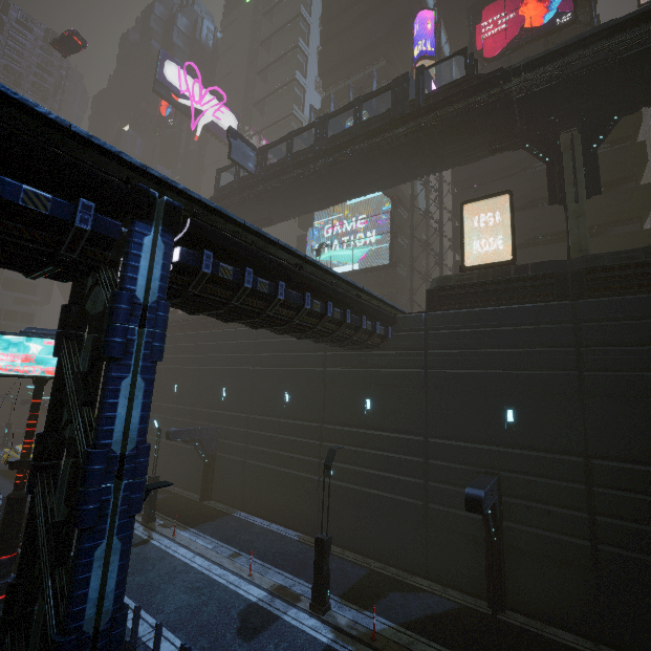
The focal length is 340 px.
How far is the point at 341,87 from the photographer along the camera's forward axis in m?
40.0

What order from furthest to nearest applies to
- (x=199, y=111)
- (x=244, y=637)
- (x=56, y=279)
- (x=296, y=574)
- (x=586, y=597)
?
(x=199, y=111), (x=296, y=574), (x=586, y=597), (x=244, y=637), (x=56, y=279)

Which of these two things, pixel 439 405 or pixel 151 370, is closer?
pixel 151 370

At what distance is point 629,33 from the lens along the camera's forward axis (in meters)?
14.4

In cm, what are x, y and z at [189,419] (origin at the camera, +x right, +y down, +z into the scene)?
(-1064, 737, 2622)

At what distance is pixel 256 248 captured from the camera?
10.3 meters

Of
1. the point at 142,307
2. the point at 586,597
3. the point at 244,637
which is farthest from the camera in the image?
the point at 586,597

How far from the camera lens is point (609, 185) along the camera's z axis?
76.1 feet

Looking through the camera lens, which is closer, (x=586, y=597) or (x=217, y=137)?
(x=586, y=597)

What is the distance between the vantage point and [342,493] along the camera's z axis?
57.4 feet

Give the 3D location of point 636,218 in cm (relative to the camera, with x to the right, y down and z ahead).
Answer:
(2055, -705, 2202)

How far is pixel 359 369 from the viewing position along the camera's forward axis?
1826 cm

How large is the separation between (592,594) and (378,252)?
25700 mm

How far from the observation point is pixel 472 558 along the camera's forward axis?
13.8m

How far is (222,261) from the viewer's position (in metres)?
9.15

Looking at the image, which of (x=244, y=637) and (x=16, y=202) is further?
(x=244, y=637)

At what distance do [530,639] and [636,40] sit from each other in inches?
947

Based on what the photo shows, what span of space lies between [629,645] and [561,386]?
8.43 meters

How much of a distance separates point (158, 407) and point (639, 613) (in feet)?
99.6

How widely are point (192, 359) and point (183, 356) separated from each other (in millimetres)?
1224

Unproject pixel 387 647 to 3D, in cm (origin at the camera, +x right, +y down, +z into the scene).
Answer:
(196, 1023, 1059)

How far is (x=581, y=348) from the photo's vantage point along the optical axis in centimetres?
1300

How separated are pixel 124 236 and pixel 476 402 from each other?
14.6 metres
